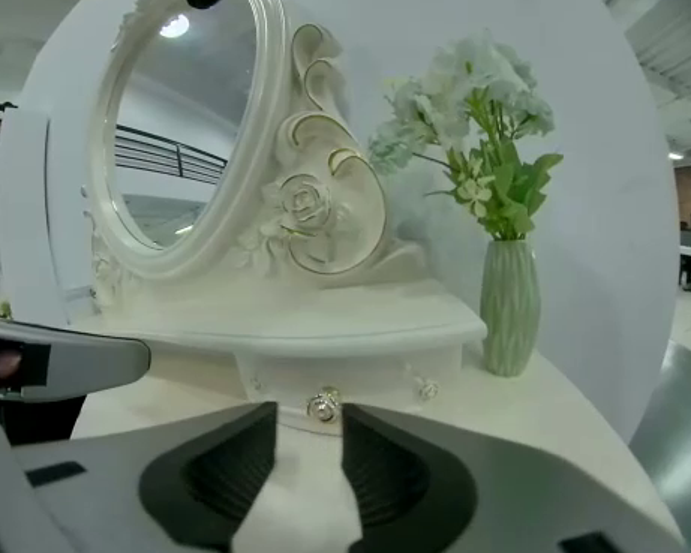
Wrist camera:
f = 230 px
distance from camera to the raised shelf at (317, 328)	130mm
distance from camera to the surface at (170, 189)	3021mm
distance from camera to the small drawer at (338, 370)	132mm
